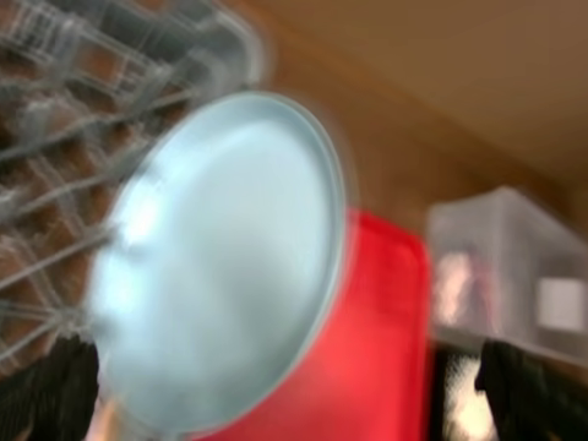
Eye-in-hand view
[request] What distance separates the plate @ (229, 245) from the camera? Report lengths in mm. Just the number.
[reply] 225
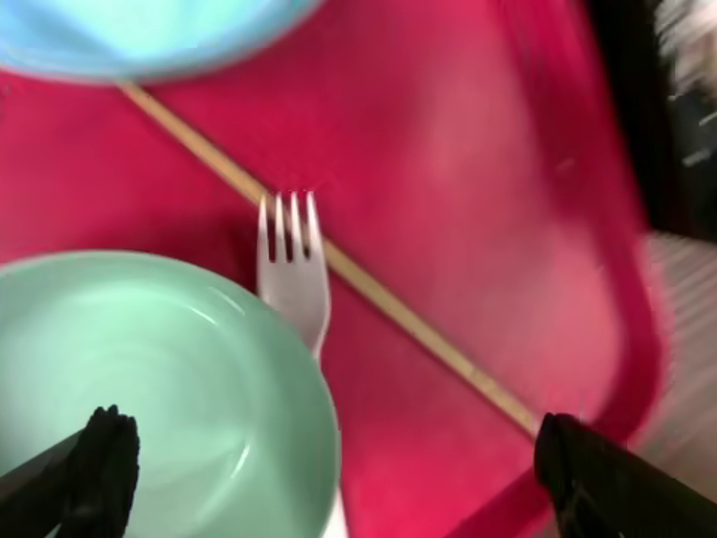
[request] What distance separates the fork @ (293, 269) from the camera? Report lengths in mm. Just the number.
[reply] 170
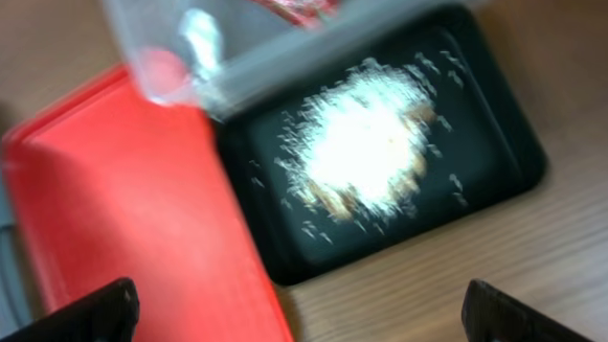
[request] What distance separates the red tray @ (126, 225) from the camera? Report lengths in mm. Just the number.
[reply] 419
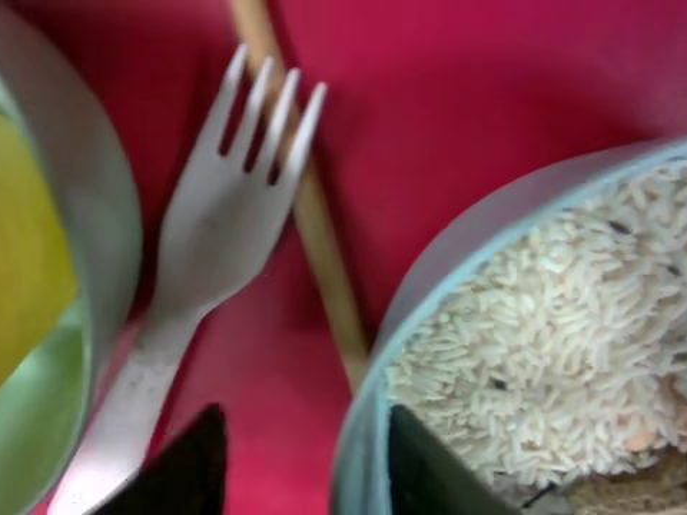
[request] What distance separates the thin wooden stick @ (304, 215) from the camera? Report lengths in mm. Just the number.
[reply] 103
